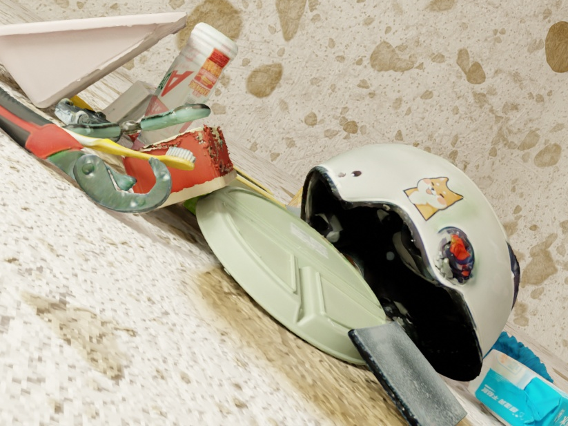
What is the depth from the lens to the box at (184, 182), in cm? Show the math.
Opposite edges: (132, 188), (228, 152)
Actual span across the line of sight ≈ 10.3 cm
Span in the image = √((228 - 132)² + (188 - 152)²) = 103 px
Focal length ≈ 630 px
Distance from the camera = focal length × actual span / span in the image = 630 × 10.3 / 103 = 63.0 cm
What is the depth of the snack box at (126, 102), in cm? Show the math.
Opposite edges: (111, 122), (153, 86)
Actual span across the line of sight ≈ 8.0 cm
Span in the image = √((153 - 111)² + (122 - 86)²) = 55 px
Distance from the camera = focal length × actual span / span in the image = 630 × 8.0 / 55 = 91.6 cm
